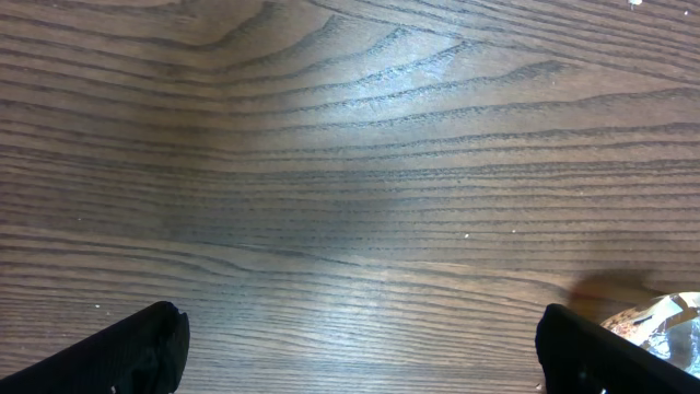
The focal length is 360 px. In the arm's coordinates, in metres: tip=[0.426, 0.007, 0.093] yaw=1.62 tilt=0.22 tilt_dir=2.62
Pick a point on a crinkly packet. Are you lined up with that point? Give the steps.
Crinkly packet: at (667, 323)
Where the gripper would land: (327, 210)
Error right in the image ≈ 0.196 m
Error up in the image ≈ -0.065 m
Image right, in the arm's axes = (cos(yaw), sin(yaw)) = (cos(1.62), sin(1.62)) = (-0.049, 0.999)
Image up, in the arm's axes = (-sin(yaw), cos(yaw)) = (-0.999, -0.049)
Move = error right * image right + error up * image up = 0.196 * (-0.049, 0.999) + (-0.065) * (-0.999, -0.049) = (0.055, 0.199) m
Goal = tip + move = (0.426, 0.007) + (0.055, 0.199) = (0.481, 0.206) m
Length of the move = sqrt(0.055^2 + 0.199^2) = 0.206 m
Lined up (within 0.02 m)? 0.206 >= 0.02, so no
